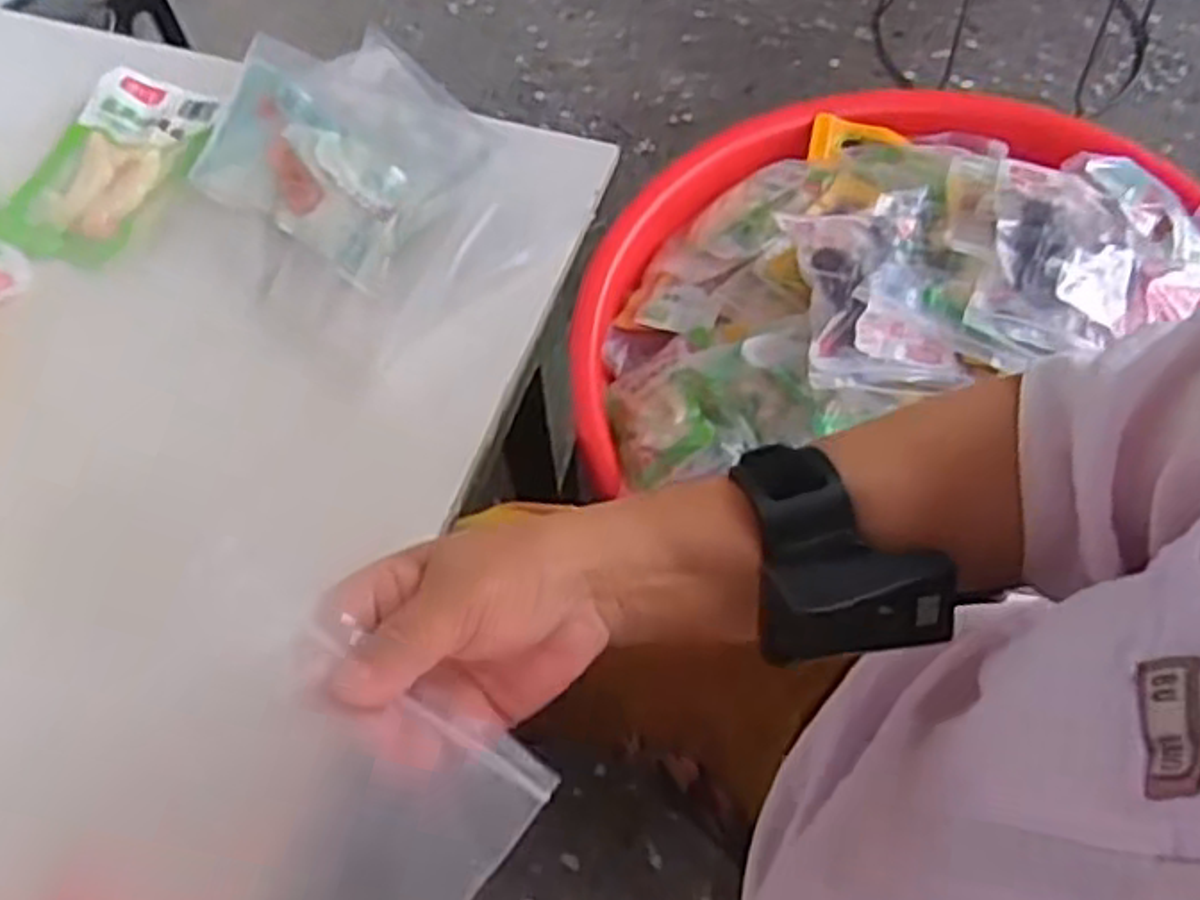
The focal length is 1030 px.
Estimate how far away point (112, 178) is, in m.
0.590
